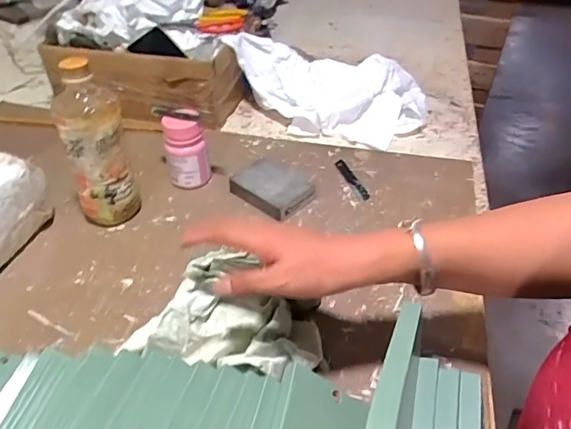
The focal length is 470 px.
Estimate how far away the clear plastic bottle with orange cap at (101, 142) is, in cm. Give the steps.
Edge pixels: (69, 57), (122, 223)
Real size across the view: about 21.1 cm
Size in pixels = sqrt((122 - 69)^2 + (223 - 57)^2) = 174 px
Depth = focal length * real size / size in pixels = 470 * 21.1 / 174 = 57.0 cm
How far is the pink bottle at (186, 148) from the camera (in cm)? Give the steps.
Edge pixels: (181, 119), (191, 189)
Real size across the view: about 9.9 cm
Size in pixels = sqrt((191 - 181)^2 + (189 - 119)^2) = 71 px
Depth = focal length * real size / size in pixels = 470 * 9.9 / 71 = 65.5 cm
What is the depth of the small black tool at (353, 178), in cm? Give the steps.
Edge pixels: (337, 160), (367, 200)
Real size across the view: about 7.2 cm
Size in pixels = sqrt((367 - 337)^2 + (200 - 160)^2) = 50 px
Depth = focal length * real size / size in pixels = 470 * 7.2 / 50 = 67.7 cm
